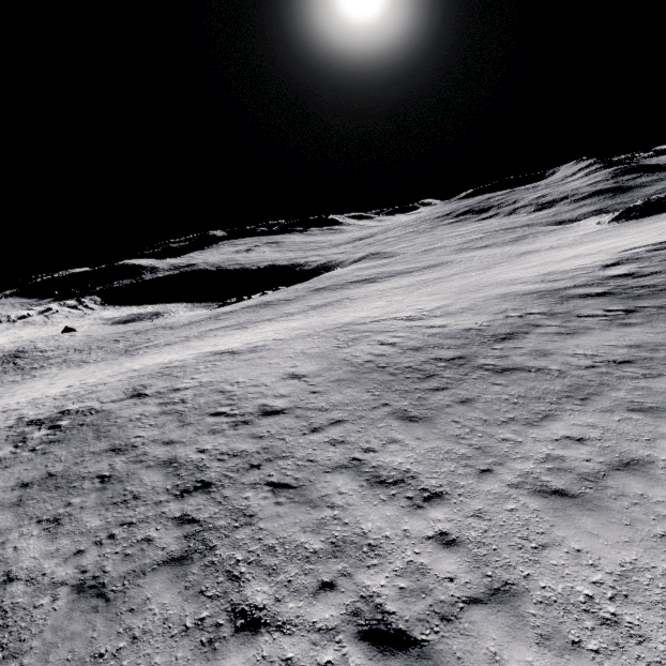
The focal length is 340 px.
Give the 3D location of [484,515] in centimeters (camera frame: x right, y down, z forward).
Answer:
(290, 350, 651)

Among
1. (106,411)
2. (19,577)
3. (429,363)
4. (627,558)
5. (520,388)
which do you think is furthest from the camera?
(106,411)

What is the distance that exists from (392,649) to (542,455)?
515 centimetres

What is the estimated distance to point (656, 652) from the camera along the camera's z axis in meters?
4.11

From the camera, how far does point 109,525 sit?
824 cm

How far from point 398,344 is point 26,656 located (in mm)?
14431

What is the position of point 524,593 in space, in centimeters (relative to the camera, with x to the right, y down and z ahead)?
(285, 389, 505)

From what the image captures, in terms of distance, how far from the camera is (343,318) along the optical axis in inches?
1059

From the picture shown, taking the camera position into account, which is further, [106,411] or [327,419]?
[106,411]

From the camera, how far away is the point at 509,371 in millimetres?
11694

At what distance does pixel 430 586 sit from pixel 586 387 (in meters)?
7.69

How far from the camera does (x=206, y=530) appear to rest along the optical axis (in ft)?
24.7

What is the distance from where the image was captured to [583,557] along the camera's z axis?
537 centimetres

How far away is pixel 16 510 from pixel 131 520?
4062 mm

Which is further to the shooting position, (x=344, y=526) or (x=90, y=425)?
(x=90, y=425)

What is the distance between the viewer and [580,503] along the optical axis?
20.7ft

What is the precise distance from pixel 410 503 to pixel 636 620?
3589 mm

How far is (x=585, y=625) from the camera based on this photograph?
14.8 feet

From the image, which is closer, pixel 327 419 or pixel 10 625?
pixel 10 625

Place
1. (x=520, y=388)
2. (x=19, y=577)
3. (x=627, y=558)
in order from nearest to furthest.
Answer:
(x=627, y=558) < (x=19, y=577) < (x=520, y=388)

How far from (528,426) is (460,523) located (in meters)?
3.66

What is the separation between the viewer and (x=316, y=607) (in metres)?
5.52

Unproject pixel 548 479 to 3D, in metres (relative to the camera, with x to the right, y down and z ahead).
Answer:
(4.44, 3.02, 7.01)
